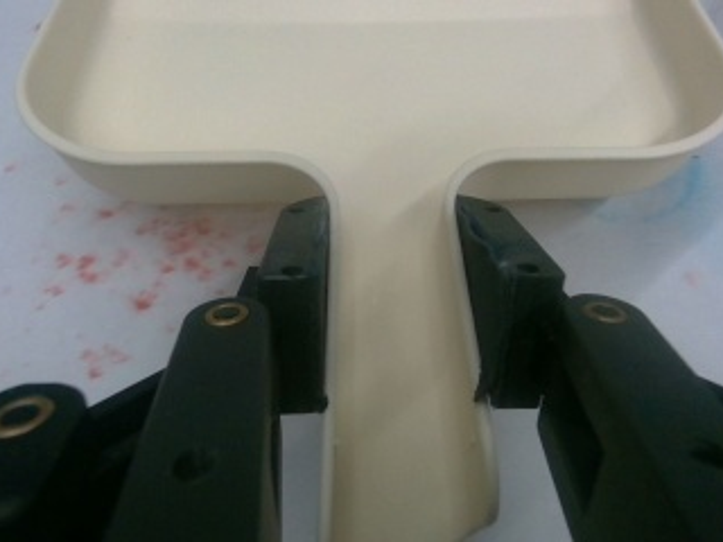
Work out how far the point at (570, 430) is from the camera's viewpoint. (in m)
0.066
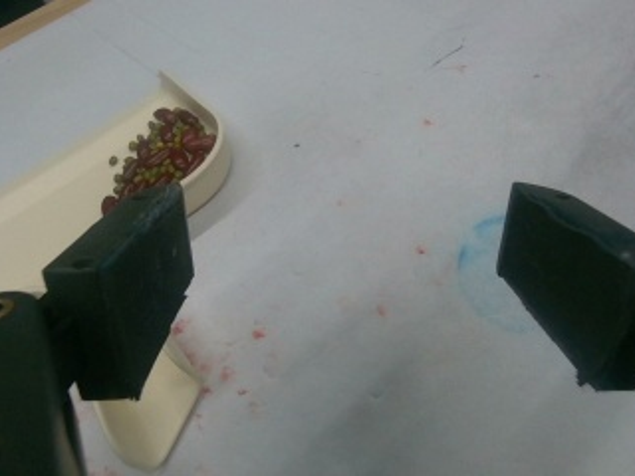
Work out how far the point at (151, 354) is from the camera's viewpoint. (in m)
0.085
